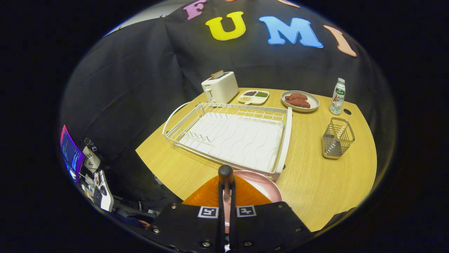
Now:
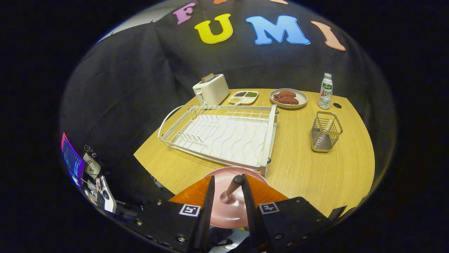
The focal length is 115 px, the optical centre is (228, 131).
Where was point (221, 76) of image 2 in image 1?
[231, 73]
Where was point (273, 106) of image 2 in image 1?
[289, 108]
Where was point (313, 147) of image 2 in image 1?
[324, 154]
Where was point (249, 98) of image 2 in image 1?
[259, 98]
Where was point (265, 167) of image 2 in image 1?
[279, 173]
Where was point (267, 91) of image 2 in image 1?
[278, 92]
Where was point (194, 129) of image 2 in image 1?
[202, 127]
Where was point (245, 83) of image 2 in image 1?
[255, 82]
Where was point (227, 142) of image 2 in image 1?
[237, 143]
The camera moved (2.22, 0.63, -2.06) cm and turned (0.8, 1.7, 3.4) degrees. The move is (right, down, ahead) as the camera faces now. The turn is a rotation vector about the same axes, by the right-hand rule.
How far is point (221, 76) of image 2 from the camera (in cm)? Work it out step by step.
In image 1: (231, 73)
Lens distortion: too large to triangulate
Depth by eye ≈ 60.5 cm
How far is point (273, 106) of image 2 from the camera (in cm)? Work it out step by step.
In image 1: (289, 108)
Lens distortion: too large to triangulate
Depth by eye ≈ 28.4 cm
